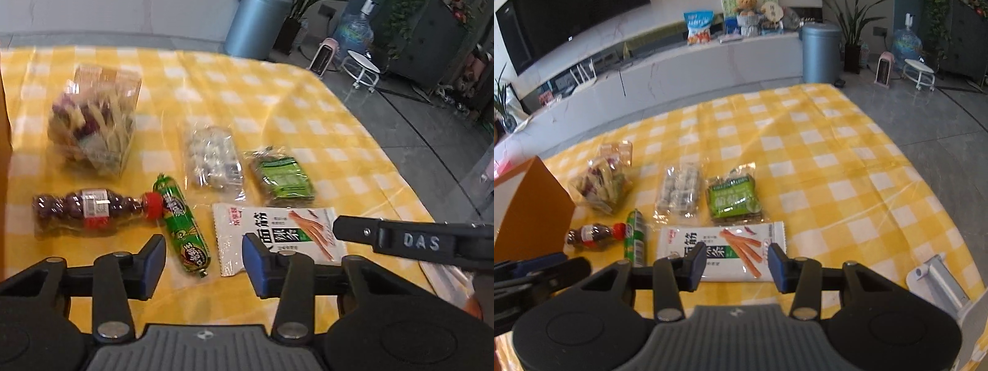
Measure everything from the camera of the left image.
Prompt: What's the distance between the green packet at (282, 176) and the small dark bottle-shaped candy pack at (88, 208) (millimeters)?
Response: 185

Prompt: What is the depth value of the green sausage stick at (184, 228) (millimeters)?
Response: 224

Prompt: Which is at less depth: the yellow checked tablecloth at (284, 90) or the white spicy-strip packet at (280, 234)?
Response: white spicy-strip packet

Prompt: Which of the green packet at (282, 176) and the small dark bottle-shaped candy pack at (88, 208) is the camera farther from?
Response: green packet

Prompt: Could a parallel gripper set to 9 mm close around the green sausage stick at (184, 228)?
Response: no

